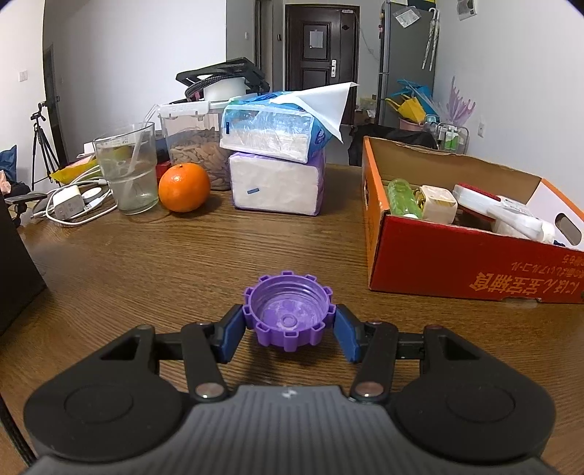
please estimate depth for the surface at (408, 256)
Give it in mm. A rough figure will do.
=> It's roughly 184 millimeters from the lens.
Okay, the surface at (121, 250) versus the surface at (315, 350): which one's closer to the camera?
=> The nearer one is the surface at (315, 350).
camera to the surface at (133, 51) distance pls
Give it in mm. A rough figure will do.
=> Roughly 1991 millimeters from the viewpoint.
